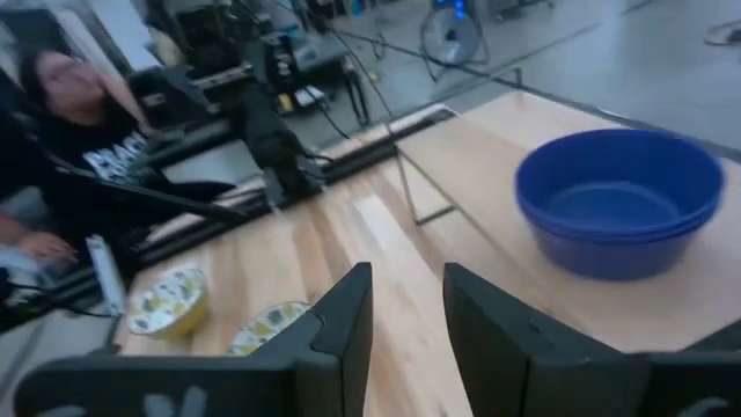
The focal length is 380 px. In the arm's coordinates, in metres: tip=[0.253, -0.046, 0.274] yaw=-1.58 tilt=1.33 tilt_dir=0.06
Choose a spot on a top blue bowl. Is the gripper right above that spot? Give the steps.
Top blue bowl: pixel (621, 183)
Spot straight below the gripper: below the picture
Offset right in the picture ~ 0.162 m
Offset up in the picture ~ 0.177 m
Picture right, in the arm's axes = (cos(yaw), sin(yaw)) = (cos(-1.58), sin(-1.58)) = (-0.009, -1.000)
Picture up, in the arm's axes = (-sin(yaw), cos(yaw)) = (1.000, -0.009)
Move = offset right * picture right + offset up * picture up = 0.162 * (-0.009, -1.000) + 0.177 * (1.000, -0.009) = (0.176, -0.164) m
Goal = tip + move = (0.253, -0.046) + (0.176, -0.164) = (0.429, -0.210) m
Distance to move = sqrt(0.176**2 + (-0.164)**2) = 0.241 m
Lined up (within 0.02 m)? 0.241 >= 0.02, so no
